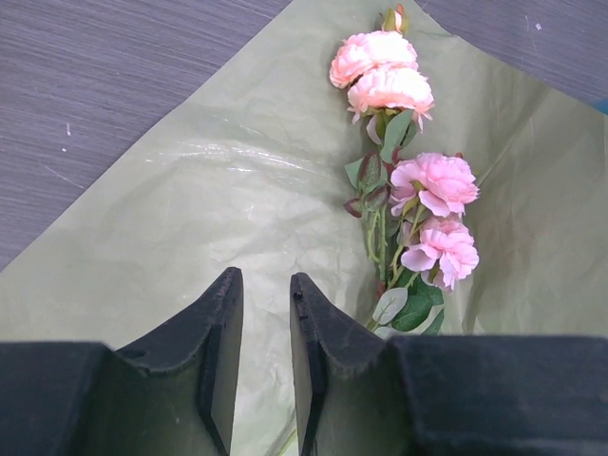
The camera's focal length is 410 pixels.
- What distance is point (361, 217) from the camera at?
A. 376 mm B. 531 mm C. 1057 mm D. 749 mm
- A.
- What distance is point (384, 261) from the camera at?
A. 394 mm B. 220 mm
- A.
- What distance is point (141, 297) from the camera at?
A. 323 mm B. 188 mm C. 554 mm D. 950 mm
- A.
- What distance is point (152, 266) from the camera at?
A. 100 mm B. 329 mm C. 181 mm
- B.
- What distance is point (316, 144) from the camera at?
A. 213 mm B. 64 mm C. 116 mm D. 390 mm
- D.
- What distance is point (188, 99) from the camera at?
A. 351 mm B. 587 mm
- A.
